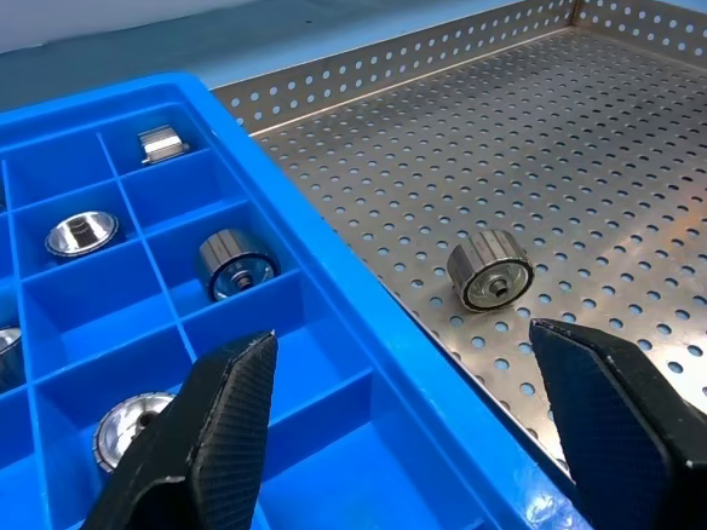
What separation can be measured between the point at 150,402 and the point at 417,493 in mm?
100

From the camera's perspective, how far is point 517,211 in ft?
0.97

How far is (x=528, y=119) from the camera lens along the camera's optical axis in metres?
0.37

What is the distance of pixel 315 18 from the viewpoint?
53.2cm

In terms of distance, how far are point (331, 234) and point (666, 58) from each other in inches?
17.10

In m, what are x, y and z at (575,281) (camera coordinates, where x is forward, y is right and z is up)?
(0.252, 0.118, -0.009)

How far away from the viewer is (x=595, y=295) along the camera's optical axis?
245 millimetres

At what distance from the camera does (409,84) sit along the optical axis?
1.366 ft

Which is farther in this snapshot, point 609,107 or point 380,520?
point 609,107

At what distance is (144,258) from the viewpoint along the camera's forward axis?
0.717 feet

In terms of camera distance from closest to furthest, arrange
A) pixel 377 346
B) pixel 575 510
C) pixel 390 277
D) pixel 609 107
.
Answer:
1. pixel 575 510
2. pixel 377 346
3. pixel 390 277
4. pixel 609 107

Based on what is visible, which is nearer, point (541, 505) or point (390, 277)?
point (541, 505)

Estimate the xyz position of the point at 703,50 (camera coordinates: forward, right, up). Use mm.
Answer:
(419, 310, 190)

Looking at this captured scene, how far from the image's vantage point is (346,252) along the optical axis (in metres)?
0.18

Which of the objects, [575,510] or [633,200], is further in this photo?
[633,200]

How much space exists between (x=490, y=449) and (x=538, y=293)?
146 millimetres

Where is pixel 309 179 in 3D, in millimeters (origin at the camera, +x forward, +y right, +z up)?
(326, -30, 58)

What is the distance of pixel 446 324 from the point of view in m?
0.23

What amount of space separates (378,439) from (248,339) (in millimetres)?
99

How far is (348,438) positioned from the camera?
0.18 meters

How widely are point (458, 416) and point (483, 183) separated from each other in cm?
22.2

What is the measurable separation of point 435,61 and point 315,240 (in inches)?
12.45

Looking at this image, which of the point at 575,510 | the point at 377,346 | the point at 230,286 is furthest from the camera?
the point at 230,286
